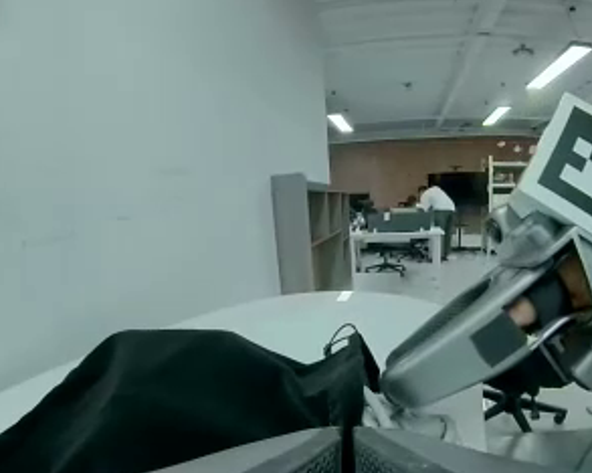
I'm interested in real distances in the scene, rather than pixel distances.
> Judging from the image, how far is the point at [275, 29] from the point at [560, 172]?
Estimated: 4.6 ft.
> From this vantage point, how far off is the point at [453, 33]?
8.2 ft, roughly.
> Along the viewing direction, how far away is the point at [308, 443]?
Around 0.3 ft.
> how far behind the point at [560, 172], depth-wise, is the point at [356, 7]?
Something like 7.2 ft.
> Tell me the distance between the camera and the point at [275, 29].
4.0 ft, roughly.
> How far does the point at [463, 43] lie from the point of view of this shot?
Its depth is about 8.7 ft.
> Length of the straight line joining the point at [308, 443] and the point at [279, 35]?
5.0 ft or so.
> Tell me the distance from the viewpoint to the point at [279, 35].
Close to 4.1 ft.
